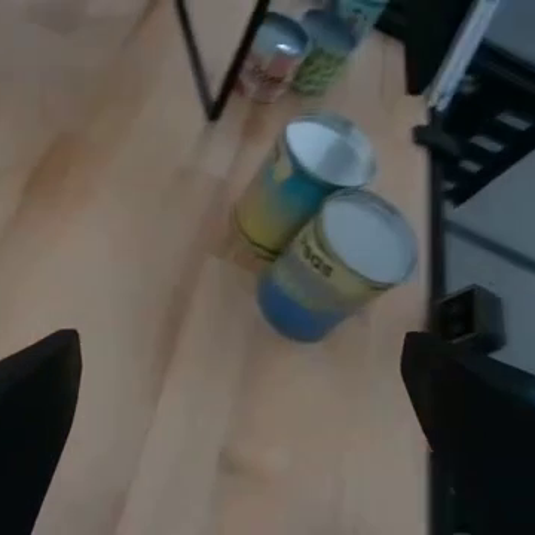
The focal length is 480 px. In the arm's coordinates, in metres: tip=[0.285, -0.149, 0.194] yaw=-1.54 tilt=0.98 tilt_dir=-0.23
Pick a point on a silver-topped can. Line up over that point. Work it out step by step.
Silver-topped can: pixel (281, 42)
Spot straight below the gripper: (97, 490)
Gap right in the picture ≈ 0.105 m
Gap up in the picture ≈ 0.369 m
Picture right, in the arm's axes = (cos(yaw), sin(yaw)) = (cos(-1.54), sin(-1.54)) = (0.031, -1.000)
Picture up, in the arm's axes = (-sin(yaw), cos(yaw)) = (1.000, 0.031)
Move = gap right · picture right + gap up · picture up = 0.105 · (0.031, -1.000) + 0.369 · (1.000, 0.031) = (0.372, -0.094) m
Target = tip + move = (0.285, -0.149) + (0.372, -0.094) = (0.657, -0.243) m
Distance to move = √(0.372² + (-0.094)²) = 0.384 m
Lined up to begin with (within 0.02 m)? 0.384 ≥ 0.02, so no
